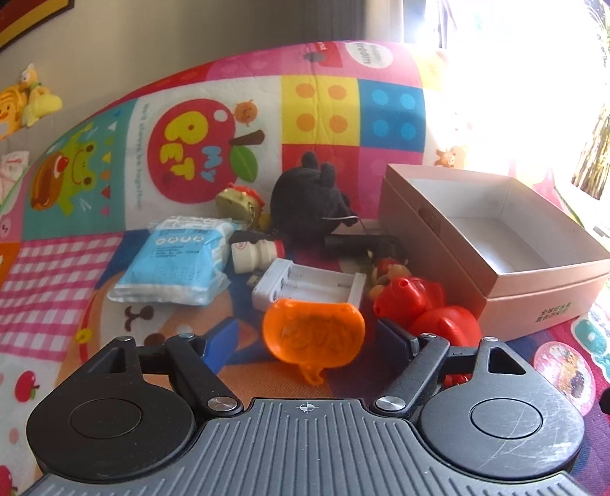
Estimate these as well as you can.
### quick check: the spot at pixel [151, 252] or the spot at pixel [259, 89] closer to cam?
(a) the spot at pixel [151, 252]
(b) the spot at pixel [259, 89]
a

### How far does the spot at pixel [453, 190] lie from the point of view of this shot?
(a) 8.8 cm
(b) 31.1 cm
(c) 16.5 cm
b

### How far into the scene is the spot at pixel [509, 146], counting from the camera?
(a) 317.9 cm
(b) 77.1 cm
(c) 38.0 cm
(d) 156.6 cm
c

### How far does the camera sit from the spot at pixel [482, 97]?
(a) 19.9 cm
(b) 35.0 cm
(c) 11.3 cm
b

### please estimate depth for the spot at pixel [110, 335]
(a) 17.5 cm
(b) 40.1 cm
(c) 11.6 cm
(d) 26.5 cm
a

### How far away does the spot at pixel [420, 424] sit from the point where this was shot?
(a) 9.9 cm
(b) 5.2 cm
b

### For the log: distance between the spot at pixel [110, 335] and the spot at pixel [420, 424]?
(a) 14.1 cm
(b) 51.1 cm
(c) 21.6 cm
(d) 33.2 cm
c

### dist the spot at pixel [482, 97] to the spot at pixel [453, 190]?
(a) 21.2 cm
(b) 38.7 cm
a

